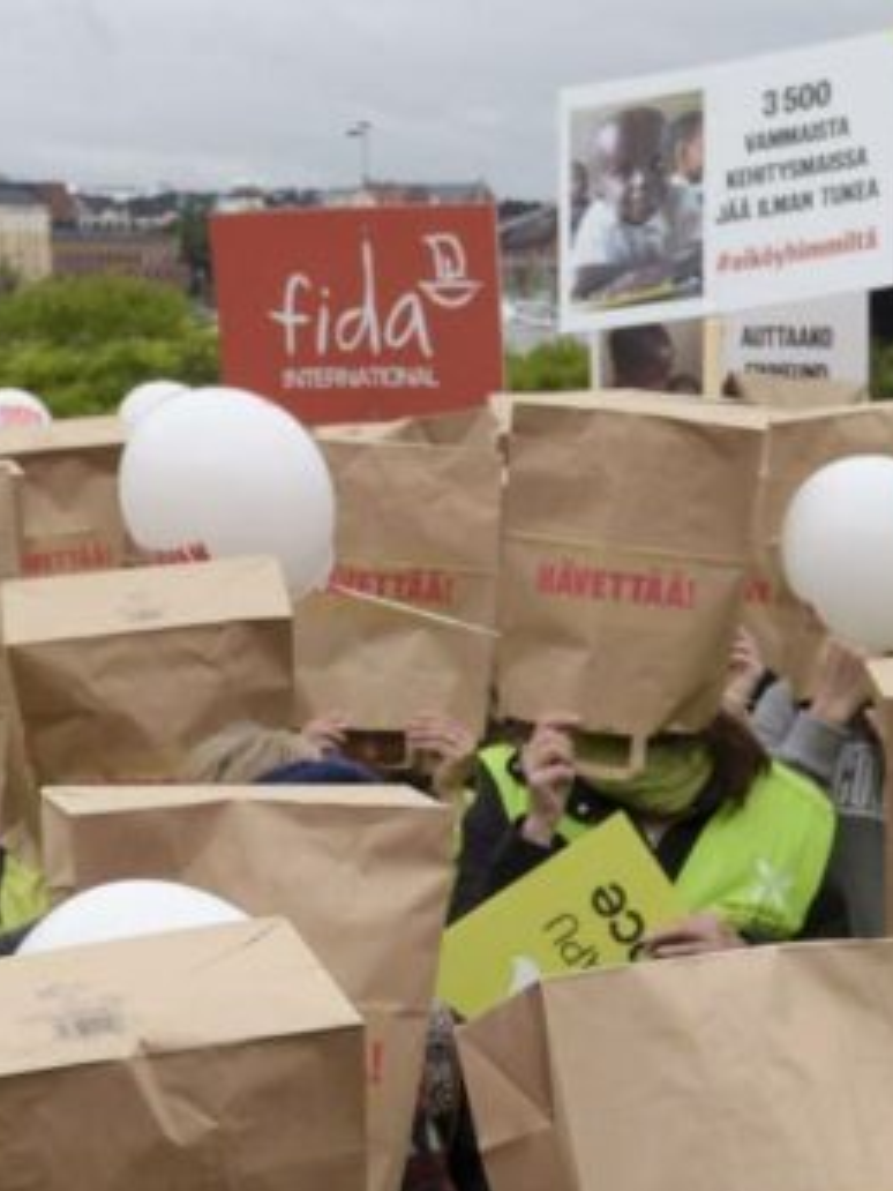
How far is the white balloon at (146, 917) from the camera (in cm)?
265.2
